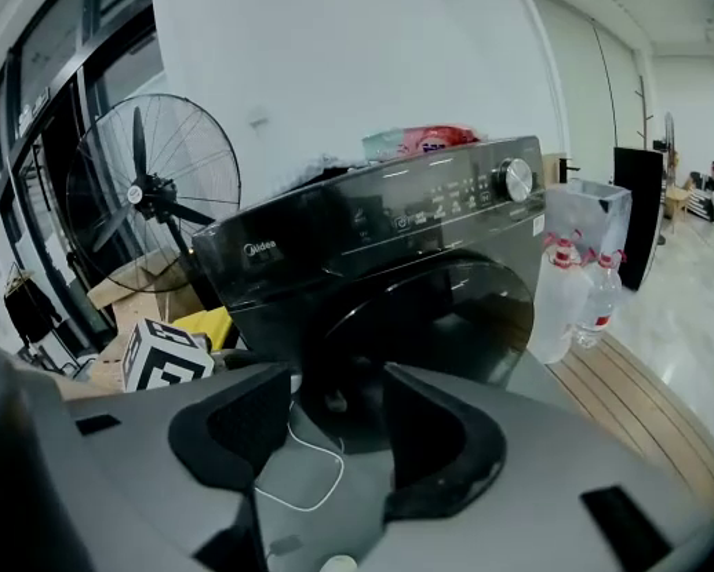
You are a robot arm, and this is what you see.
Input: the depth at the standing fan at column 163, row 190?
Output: Maybe 20.1 in.
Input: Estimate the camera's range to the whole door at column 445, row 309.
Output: It's roughly 11.7 in from the lens.
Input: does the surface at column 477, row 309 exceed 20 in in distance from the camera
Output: No
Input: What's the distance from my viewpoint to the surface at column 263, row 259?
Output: Roughly 9.9 in.
